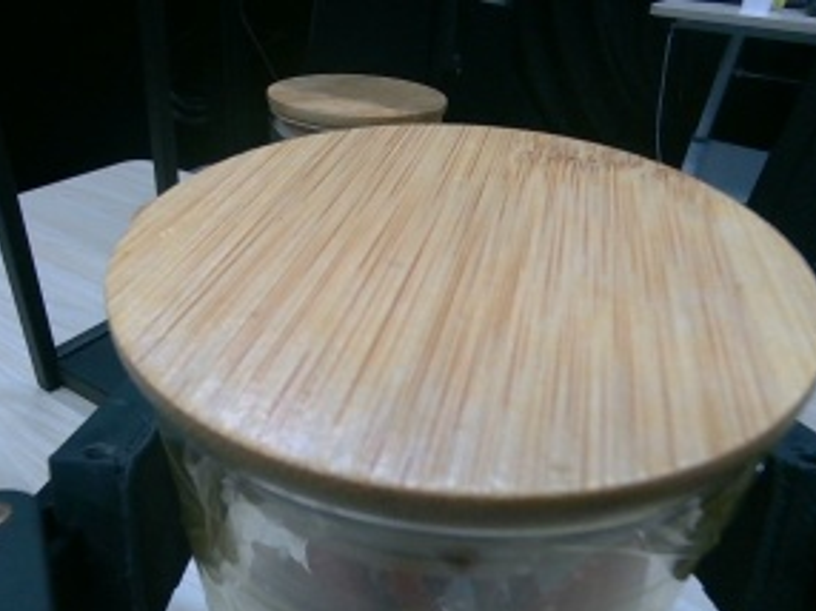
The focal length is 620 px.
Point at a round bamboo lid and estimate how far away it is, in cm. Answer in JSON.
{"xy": [323, 101], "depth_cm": 21.5}
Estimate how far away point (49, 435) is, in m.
0.312
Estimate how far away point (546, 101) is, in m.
2.054
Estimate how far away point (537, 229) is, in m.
0.069
